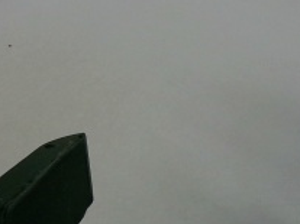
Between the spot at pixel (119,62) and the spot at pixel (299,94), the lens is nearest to the spot at pixel (299,94).
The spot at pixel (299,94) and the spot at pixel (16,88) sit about 18.0 cm from each other.
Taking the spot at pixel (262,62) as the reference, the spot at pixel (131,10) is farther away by 6.9 cm.
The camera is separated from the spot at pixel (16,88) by 22.4 cm.
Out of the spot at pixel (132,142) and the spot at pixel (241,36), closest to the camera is the spot at pixel (132,142).
